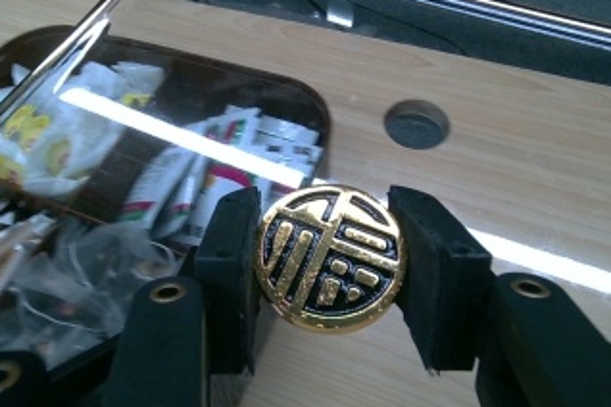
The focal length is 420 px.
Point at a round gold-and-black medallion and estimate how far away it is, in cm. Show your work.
Position in the image: (331, 252)
Opposite edges: (329, 185), (329, 331)
Size in the image = 331 - 185 = 146 px
Real size ≈ 3.2 cm
Depth = focal length · real size / size in the image = 420 · 3.2 / 146 = 9.2 cm
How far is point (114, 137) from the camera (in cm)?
26.4
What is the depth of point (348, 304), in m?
0.084
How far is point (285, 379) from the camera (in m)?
0.232
